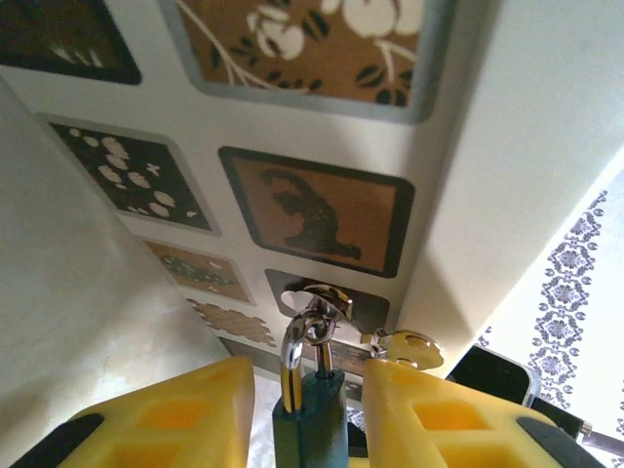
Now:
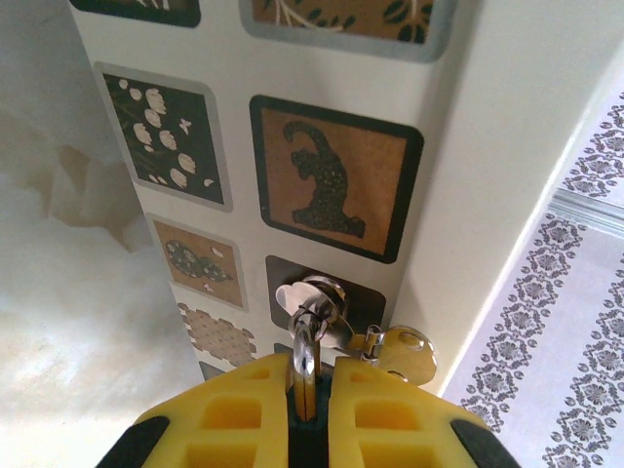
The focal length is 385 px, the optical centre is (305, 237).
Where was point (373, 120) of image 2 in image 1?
moved
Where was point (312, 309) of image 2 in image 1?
moved
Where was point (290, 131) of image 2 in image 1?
moved
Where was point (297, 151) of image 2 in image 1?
moved
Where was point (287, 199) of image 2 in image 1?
moved
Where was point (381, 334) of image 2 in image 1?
moved
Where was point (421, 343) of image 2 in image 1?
moved
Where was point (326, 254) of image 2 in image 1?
moved
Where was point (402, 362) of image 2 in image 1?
moved
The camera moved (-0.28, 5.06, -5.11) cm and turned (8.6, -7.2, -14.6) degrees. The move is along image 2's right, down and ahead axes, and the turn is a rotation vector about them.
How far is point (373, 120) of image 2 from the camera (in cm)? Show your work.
Same point in image 1: it moved, so can't triangulate
Depth: about 5.8 cm
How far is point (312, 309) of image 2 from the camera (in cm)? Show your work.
Same point in image 1: it moved, so can't triangulate
Depth: about 8.4 cm
